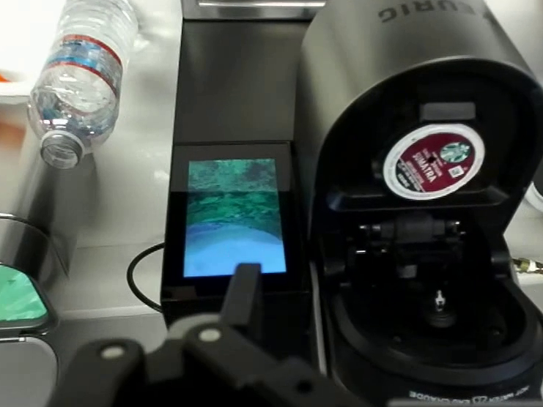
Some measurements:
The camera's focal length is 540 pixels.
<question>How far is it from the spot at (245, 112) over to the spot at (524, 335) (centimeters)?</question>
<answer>Around 23.5 cm</answer>
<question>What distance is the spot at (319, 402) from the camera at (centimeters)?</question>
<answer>Around 8.6 cm</answer>
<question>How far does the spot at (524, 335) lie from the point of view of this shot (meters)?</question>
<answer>Around 0.245 m</answer>
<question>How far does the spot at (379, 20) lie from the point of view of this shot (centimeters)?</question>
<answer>Around 25.7 cm</answer>
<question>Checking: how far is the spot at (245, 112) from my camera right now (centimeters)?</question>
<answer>Around 38.8 cm</answer>
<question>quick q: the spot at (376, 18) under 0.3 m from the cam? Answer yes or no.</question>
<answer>Yes</answer>
